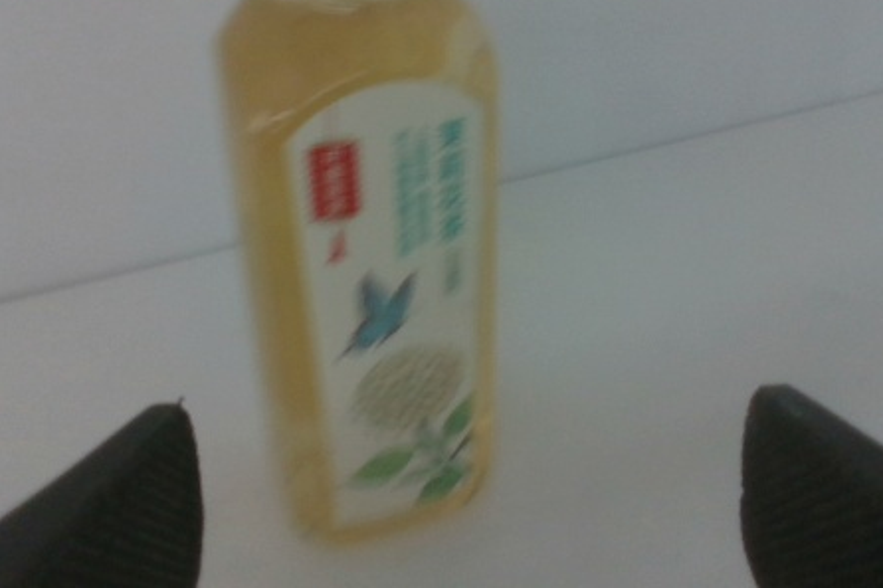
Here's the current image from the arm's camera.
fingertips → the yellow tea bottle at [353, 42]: 9.2 cm
